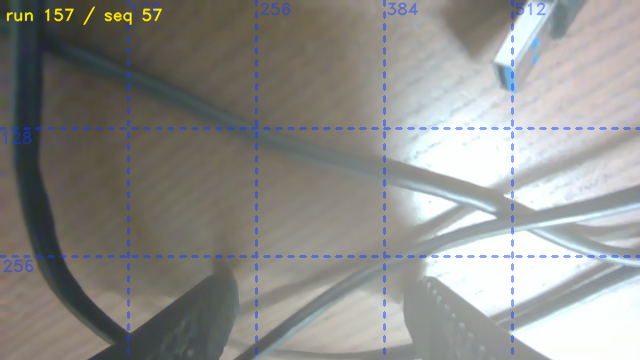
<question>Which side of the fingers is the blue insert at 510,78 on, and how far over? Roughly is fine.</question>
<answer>4 cm right</answer>
